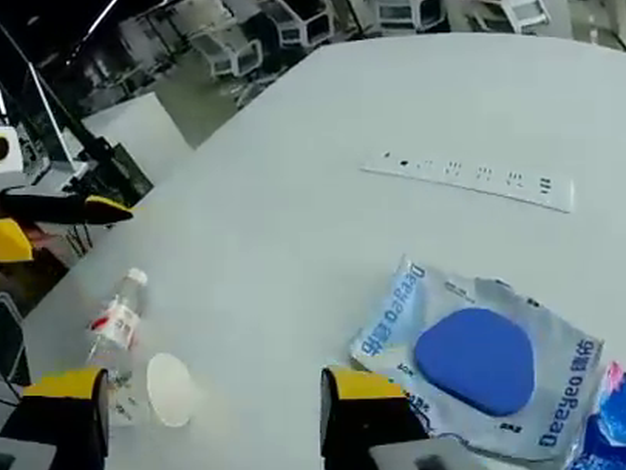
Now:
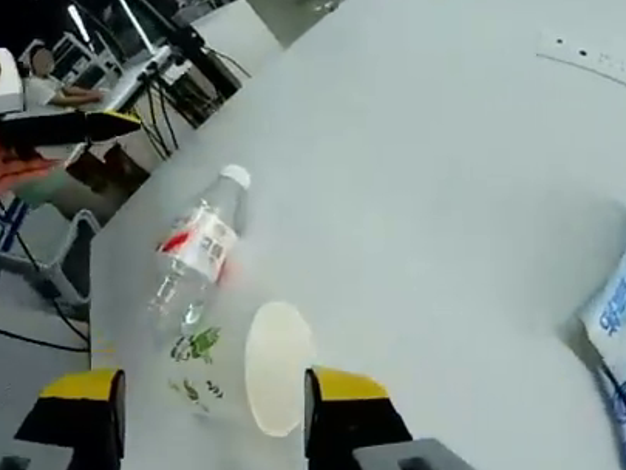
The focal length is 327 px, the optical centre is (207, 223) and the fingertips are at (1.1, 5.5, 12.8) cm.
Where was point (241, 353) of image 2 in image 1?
[145, 384]
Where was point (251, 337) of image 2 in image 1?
[151, 370]
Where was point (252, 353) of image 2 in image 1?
[152, 378]
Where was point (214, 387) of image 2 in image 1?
[133, 401]
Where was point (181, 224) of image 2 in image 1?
[102, 311]
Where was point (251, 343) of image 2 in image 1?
[151, 373]
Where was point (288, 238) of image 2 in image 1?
[173, 318]
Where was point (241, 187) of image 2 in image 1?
[141, 285]
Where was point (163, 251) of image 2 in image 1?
[91, 329]
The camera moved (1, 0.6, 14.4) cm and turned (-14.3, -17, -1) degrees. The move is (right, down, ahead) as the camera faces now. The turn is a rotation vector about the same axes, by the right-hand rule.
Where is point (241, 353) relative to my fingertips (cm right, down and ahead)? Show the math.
In image 1: (145, 384)
Lens distortion: too large to triangulate
Depth ≈ 14.5 cm
Right of the camera ≈ 1.6 cm
Down from the camera ≈ 6.1 cm
From the fingertips = (right, down, depth) - fingertips = (1.6, 6.1, 14.5) - (1.1, 5.5, 12.8) = (0.5, 0.6, 1.7) cm
If I closed now, would that point be between the fingertips? no
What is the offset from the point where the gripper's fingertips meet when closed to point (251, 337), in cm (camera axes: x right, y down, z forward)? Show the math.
In image 1: (151, 370)
Lens distortion: too large to triangulate
Depth ≈ 14.8 cm
Right of the camera ≈ 2.1 cm
Down from the camera ≈ 5.5 cm
From the fingertips = (right, down, depth) - fingertips = (2.1, 5.5, 14.8) - (1.1, 5.5, 12.8) = (1.0, 0.0, 2.0) cm
If I closed now, would that point be between the fingertips? no
